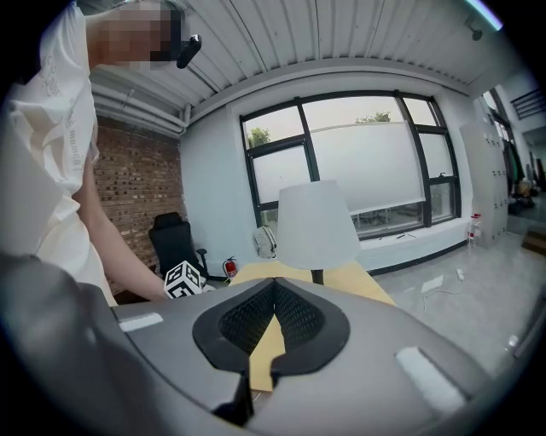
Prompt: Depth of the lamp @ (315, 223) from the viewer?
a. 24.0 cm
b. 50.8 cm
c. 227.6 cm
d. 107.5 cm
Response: a

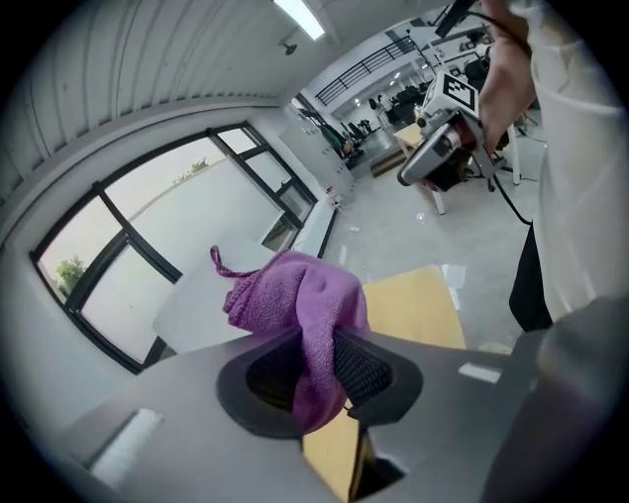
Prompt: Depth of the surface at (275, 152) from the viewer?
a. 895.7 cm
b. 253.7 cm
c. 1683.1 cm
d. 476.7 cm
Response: b

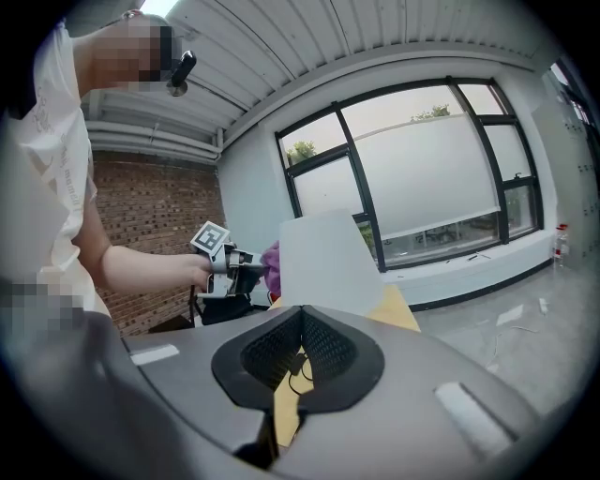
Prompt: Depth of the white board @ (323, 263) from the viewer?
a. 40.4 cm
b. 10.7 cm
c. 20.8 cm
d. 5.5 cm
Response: c

